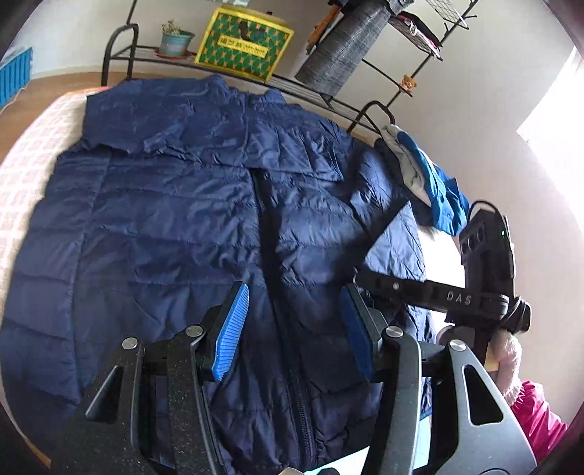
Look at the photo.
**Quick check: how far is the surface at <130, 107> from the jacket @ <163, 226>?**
Roughly 26.3 centimeters.

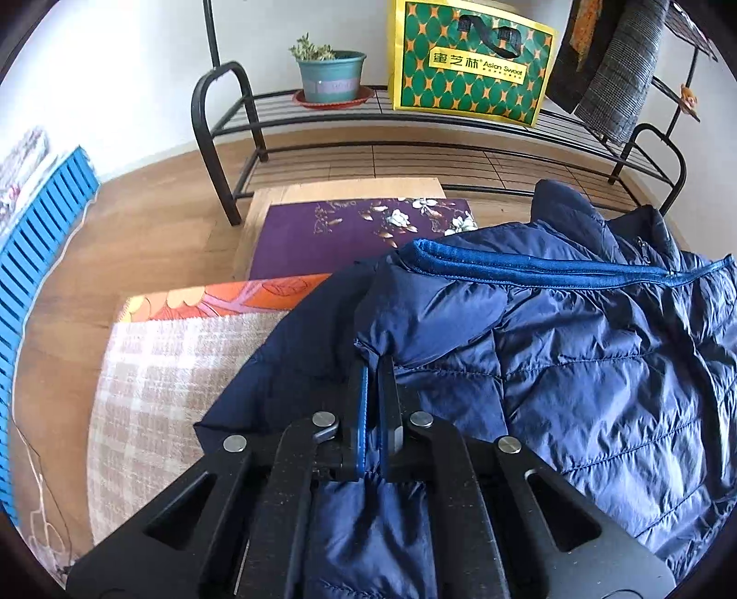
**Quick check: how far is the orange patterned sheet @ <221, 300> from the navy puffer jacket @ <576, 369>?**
Roughly 23.6 centimeters.

